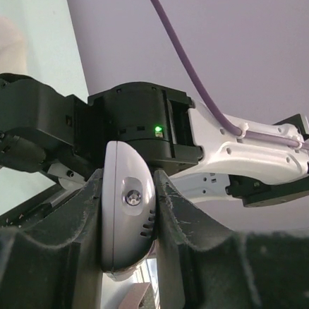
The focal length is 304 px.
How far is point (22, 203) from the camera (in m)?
0.481
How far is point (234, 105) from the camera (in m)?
0.801
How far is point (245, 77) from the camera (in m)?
0.784
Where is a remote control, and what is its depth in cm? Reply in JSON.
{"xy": [127, 217], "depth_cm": 10.3}
